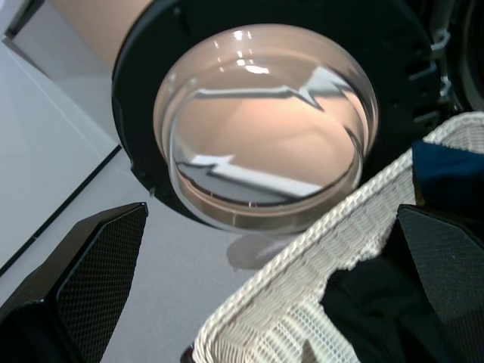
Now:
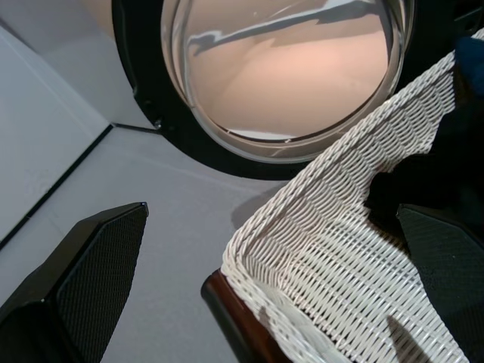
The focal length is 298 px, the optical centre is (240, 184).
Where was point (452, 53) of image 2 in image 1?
[410, 151]
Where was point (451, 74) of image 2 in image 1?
[410, 170]
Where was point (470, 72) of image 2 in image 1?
[425, 172]
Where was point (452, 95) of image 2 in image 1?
[411, 187]
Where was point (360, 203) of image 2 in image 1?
[321, 289]
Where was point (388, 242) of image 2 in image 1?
[342, 331]
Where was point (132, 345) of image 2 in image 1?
out of view
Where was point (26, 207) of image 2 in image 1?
[34, 226]
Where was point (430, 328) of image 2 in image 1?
out of view
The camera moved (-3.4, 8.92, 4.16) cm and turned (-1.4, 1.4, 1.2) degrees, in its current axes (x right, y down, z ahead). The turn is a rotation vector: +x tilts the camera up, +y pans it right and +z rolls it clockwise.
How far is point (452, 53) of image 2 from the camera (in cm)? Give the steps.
Same point in image 1: (410, 151)
Lens distortion: small
Without the rotation = (410, 151) rotated by (1.4, -1.4, -1.2) degrees = (400, 141)
Shift in y = 141 - 53 = 88 px
Pixels from centre = 141 - 184 = -43 px
Depth = (focal length * move down - pixels from centre * move ahead) / shift = (298 * 8.92 - (-43) * 4.16) / 88 = (2658.16 - (-178.88)) / 88 = 2837.04 / 88 = 32.2 cm
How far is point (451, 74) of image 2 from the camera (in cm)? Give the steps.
Same point in image 1: (410, 170)
Lens distortion: small
Without the rotation = (410, 170) rotated by (1.4, -1.4, -1.2) degrees = (400, 159)
Shift in y = 159 - 74 = 85 px
Pixels from centre = 159 - 184 = -25 px
Depth = (focal length * move down - pixels from centre * move ahead) / shift = (298 * 8.92 - (-25) * 4.16) / 85 = (2658.16 - (-104)) / 85 = 2762.16 / 85 = 32.5 cm
